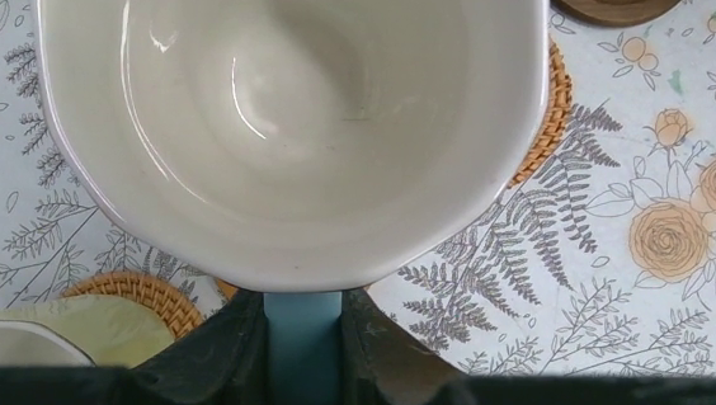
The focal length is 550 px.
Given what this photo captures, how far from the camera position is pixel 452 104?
10.6cm

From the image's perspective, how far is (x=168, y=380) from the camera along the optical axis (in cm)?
7.2

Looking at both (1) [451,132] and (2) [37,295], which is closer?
(1) [451,132]

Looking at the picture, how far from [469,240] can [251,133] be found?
0.183m

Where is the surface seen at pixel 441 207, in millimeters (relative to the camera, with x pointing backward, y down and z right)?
(-99, 1, 15)

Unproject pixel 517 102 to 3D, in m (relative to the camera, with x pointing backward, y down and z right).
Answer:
(-0.098, -0.017, 0.028)

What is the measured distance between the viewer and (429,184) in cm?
10.2

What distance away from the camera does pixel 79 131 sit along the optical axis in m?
0.096

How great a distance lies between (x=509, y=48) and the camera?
0.099m

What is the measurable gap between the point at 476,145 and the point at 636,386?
69mm

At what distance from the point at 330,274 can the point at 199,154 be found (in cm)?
4.0

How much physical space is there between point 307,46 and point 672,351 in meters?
0.259

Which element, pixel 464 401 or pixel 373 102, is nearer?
pixel 464 401

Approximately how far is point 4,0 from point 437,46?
10.86 inches

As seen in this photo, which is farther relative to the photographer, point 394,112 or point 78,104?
point 394,112

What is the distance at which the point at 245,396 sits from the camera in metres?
0.084

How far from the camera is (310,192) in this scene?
0.115m

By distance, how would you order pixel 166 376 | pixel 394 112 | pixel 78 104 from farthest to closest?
1. pixel 394 112
2. pixel 78 104
3. pixel 166 376

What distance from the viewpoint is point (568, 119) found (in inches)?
11.36

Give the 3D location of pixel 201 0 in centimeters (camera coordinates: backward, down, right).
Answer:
(-11.3, -4.3, -3.3)

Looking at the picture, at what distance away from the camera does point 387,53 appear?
4.62 inches

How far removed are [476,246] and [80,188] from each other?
0.208 meters

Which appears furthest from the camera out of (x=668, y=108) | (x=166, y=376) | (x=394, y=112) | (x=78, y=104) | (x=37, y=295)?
(x=668, y=108)
